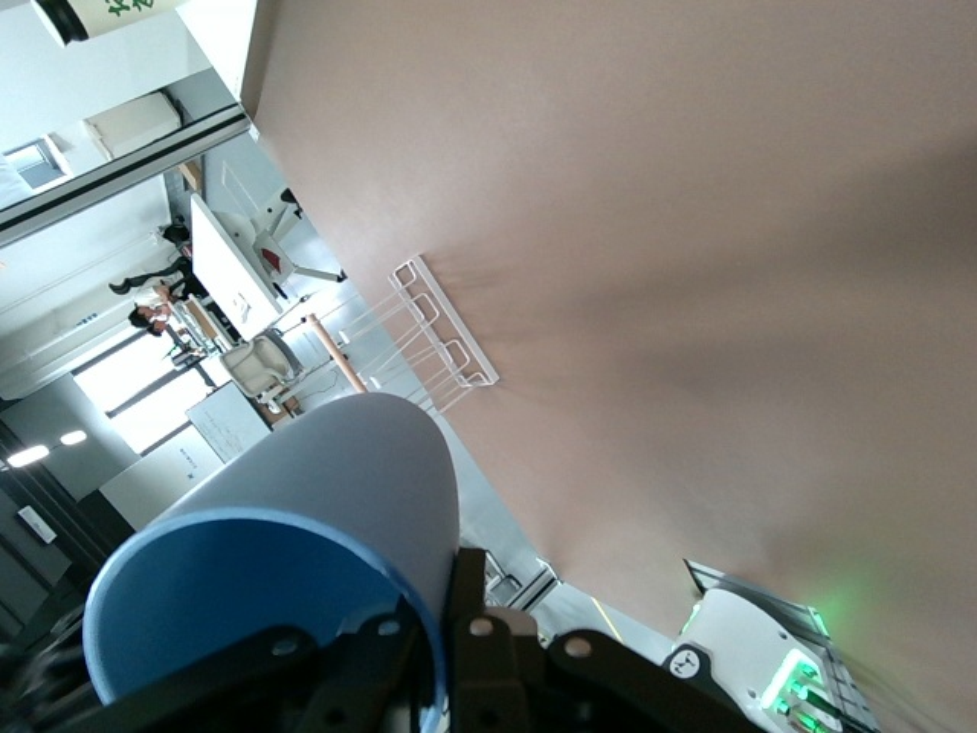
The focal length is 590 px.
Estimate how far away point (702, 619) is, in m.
0.774
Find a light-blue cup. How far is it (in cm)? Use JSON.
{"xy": [330, 523], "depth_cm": 11.6}
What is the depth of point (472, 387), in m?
1.070
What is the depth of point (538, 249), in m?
0.655
